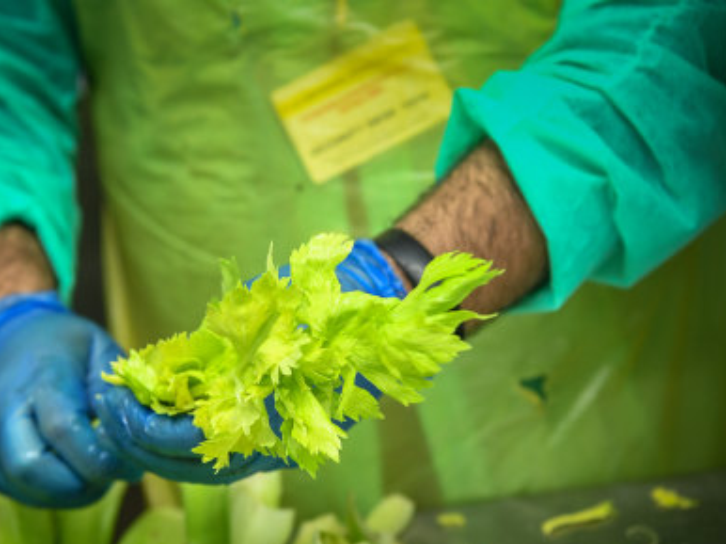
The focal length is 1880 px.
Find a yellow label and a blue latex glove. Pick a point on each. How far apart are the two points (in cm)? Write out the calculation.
Yellow label: pixel (363, 102), depth ≈ 111.4 cm
Blue latex glove: pixel (183, 435), depth ≈ 88.6 cm
Gap in the image plane ≈ 21.3 cm
Depth gap = 111.4 − 88.6 = 22.8 cm
Straight-line distance = √(gap in the image plane² + depth gap²) = √(21.3² + 22.8²) = 31.2 cm
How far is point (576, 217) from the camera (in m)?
0.979
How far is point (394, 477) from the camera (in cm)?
124.6
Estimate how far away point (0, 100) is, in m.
1.260
